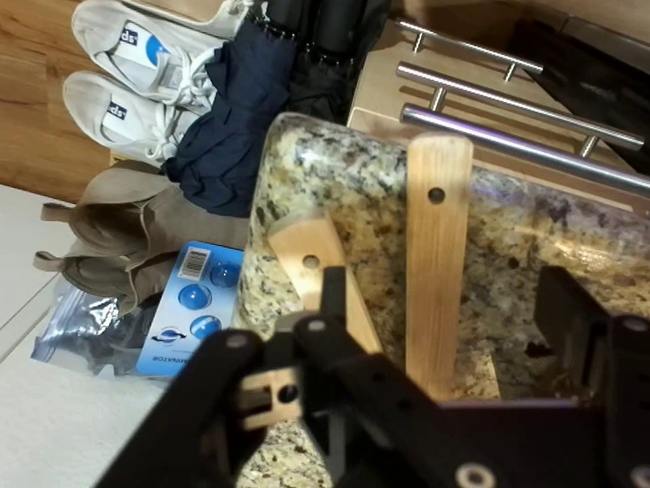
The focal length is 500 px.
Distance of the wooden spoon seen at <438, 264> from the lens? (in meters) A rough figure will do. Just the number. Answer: 0.20
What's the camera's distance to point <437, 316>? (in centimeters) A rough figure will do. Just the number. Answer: 22
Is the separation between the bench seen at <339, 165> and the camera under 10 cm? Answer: nope
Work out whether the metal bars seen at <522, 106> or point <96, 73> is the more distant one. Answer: point <96, 73>
